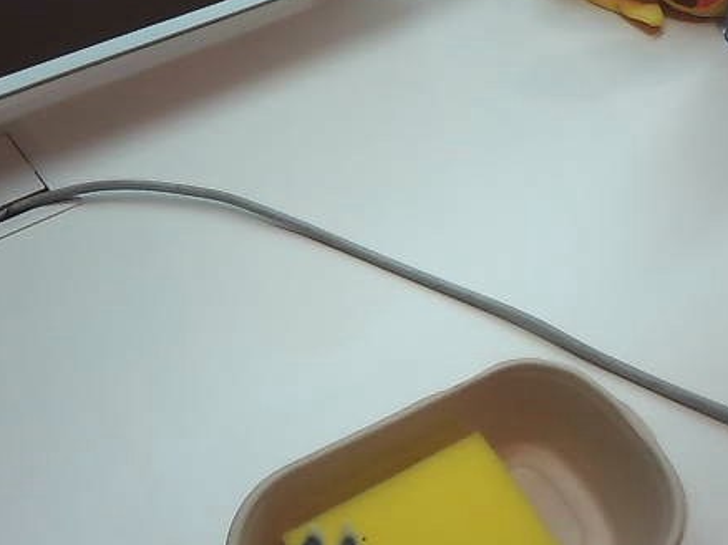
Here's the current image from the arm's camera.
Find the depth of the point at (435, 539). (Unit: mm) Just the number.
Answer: 323
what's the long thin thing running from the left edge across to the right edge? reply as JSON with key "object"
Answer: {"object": "grey cable"}
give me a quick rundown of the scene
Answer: A white tabletop with a grey cable running across it and a beige tray at the bottom holding a flat yellow item with dark marks. The edge of a dark panel with a light frame shows at the top left. Something yellow and orange is partly cut off at the top right.
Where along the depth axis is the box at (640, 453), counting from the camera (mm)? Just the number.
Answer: 336
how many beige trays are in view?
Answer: There is one beige tray.
